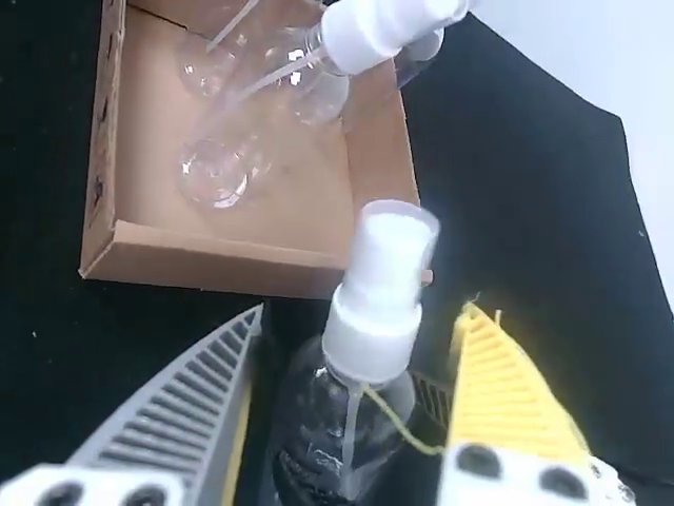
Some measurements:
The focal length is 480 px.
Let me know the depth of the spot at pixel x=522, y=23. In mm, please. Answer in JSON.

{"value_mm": 581}

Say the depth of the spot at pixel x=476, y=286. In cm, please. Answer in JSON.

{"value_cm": 35}

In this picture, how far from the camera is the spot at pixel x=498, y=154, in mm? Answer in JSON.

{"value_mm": 444}

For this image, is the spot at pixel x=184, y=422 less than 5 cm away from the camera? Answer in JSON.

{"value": false}

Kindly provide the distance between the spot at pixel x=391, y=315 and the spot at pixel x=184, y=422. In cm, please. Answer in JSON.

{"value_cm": 5}

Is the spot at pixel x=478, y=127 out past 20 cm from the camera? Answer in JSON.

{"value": true}

